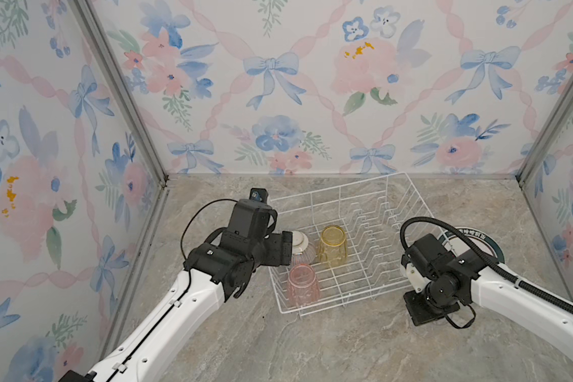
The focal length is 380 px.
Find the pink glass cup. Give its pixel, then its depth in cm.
(303, 288), 87.1 cm
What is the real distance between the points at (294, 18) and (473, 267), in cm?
69.3
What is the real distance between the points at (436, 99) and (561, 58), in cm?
31.4
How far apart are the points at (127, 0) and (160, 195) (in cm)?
57.4
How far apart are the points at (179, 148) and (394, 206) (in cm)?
68.7
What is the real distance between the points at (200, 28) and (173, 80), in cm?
17.1
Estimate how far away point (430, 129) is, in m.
1.133
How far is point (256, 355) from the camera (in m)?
0.873
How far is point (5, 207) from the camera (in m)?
0.637
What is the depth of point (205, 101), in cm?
104.9
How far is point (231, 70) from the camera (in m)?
0.983
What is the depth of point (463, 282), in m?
0.599
